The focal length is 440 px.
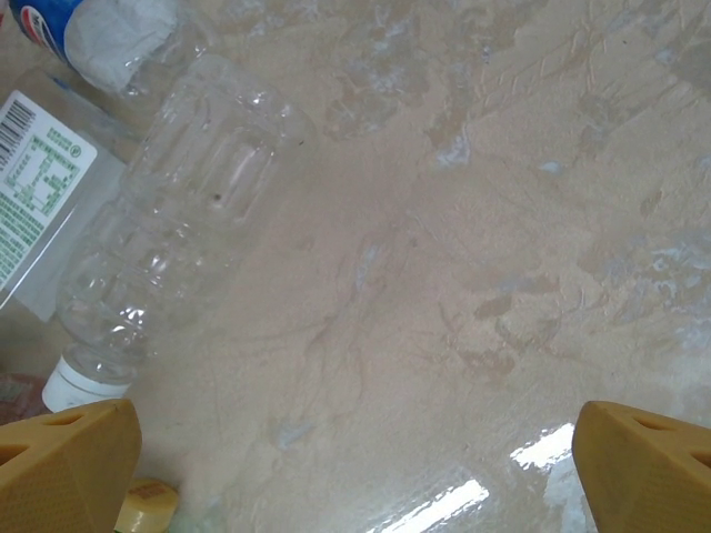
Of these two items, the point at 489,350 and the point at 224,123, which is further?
the point at 489,350

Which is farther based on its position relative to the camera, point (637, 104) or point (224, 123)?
point (637, 104)

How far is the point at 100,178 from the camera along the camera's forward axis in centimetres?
19.6

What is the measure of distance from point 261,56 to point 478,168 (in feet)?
0.416

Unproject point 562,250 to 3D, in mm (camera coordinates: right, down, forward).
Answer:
(101, -6, 210)

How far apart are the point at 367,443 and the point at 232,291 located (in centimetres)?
10.1

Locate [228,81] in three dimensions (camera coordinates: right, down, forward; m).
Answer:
(-0.049, -0.071, 0.170)

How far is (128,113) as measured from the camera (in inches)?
8.36

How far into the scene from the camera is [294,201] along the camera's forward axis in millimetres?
223

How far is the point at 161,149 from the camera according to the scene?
0.168 metres

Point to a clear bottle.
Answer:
(168,233)

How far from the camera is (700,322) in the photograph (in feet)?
0.666

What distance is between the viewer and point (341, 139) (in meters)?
0.222

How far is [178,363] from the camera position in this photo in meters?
0.225

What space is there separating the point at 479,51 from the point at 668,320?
0.520 feet

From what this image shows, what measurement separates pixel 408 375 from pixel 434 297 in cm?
4.1

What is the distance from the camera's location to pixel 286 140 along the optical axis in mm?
175
